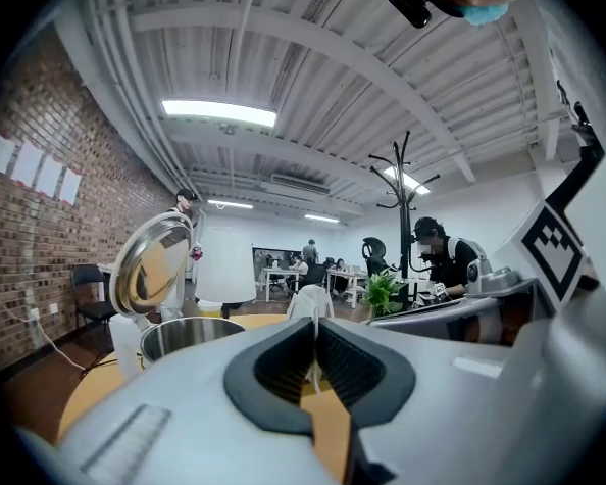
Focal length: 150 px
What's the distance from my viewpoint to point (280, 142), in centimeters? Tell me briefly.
The distance from the camera to point (280, 142) is 220.5cm.

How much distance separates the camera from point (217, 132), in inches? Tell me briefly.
Point (217, 132) appears at a camera distance of 73.3in.

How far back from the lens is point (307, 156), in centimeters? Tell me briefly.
The camera is separated from point (307, 156) by 236.3cm.

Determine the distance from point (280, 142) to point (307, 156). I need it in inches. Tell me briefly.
Between point (280, 142) and point (307, 156), the distance is 19.8in.

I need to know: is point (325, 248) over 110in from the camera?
yes

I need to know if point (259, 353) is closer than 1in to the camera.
no

